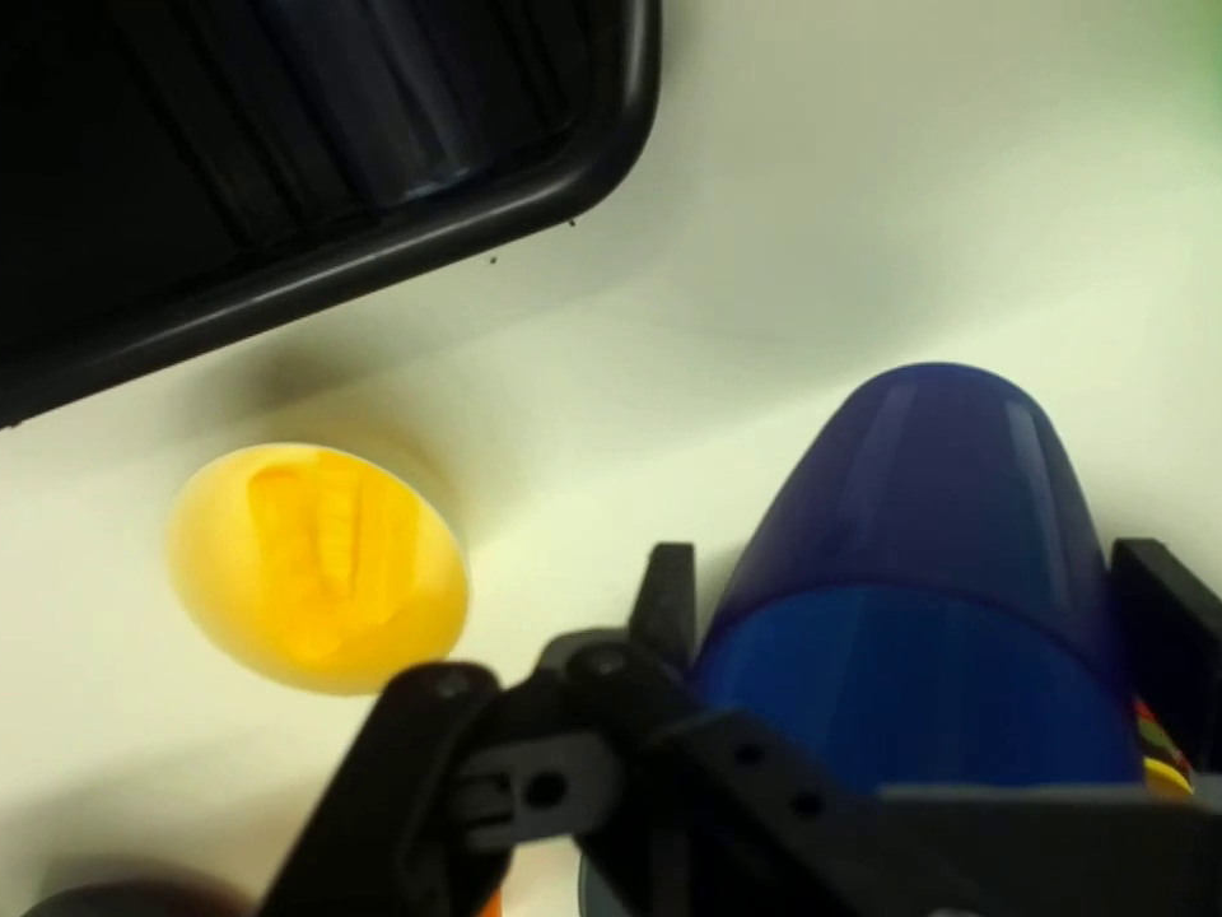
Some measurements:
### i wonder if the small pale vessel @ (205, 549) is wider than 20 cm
No.

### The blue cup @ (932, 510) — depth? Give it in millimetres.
146

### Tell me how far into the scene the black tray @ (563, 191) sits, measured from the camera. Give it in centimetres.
21.0

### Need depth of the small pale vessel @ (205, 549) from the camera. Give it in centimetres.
25.9

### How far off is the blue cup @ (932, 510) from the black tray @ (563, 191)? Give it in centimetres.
11.6

